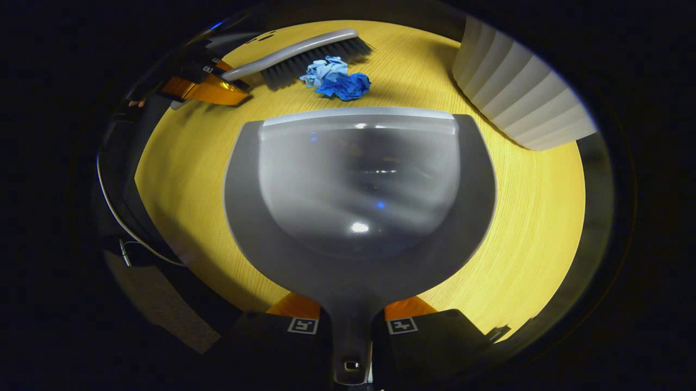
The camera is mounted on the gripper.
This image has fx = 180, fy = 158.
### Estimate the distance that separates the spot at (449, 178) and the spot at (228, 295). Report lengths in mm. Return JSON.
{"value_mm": 297}

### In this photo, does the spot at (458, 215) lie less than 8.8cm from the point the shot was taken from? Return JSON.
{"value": false}

